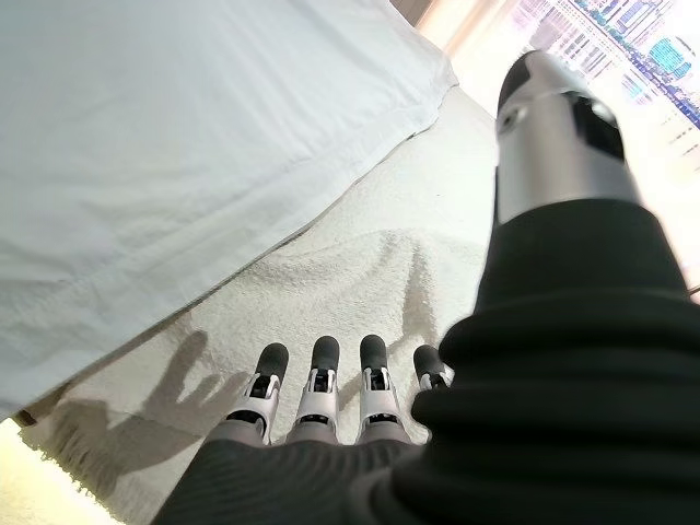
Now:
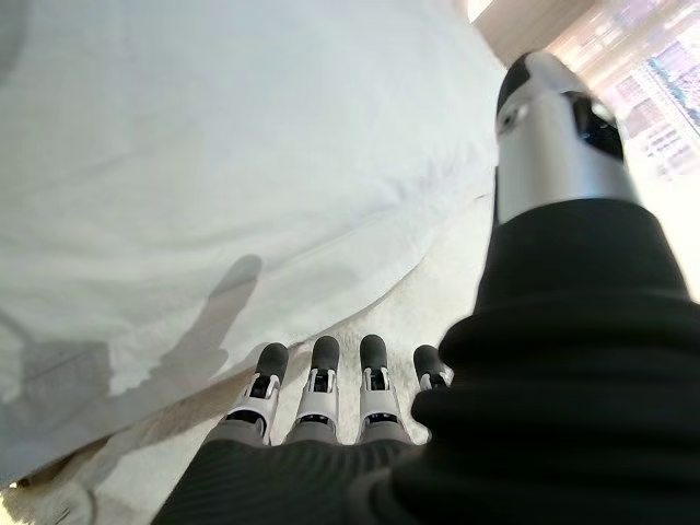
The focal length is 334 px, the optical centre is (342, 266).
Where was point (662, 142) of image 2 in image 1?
[573, 49]
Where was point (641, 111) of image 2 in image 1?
[548, 22]
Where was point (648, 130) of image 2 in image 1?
[559, 40]
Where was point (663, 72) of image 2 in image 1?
out of view
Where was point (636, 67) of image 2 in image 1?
out of view
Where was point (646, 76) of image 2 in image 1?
out of view
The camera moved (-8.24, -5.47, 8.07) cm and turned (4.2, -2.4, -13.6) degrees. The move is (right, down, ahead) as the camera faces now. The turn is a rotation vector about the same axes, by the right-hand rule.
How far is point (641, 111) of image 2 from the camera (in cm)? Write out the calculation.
Match in image 1: (548, 22)
Lens distortion: small
Corrected for the turn = (548, 22) rotated by (-4.2, 2.4, 13.6) degrees = (607, 106)
Shift in x = 607 - 641 = -34 px
Pixels from centre = 607 - 342 = 265 px
Depth = (focal length * move right - pixels from centre * move ahead) / shift = (334 * (-8.24) - 265 * 8.07) / (-34) = (-2752.16 - 2138.55) / (-34) = -4890.71 / (-34) = 143.8 cm
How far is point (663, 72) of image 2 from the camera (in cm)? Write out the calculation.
Match in image 1: out of view, so can't triangulate
Estimated depth ≈ 135.0 cm
